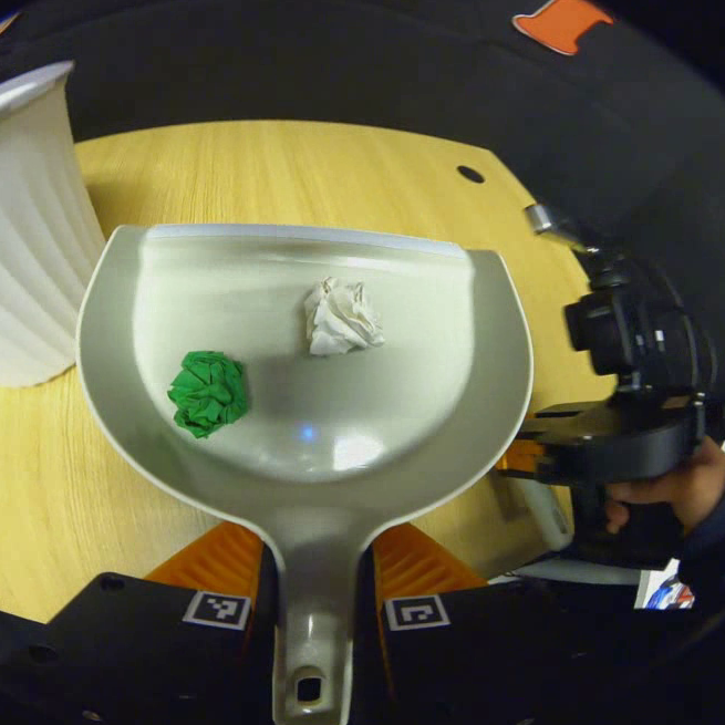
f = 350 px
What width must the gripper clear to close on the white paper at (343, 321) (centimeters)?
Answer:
Around 3.2 centimeters.
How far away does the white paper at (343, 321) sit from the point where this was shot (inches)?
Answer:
Around 6.4 inches.
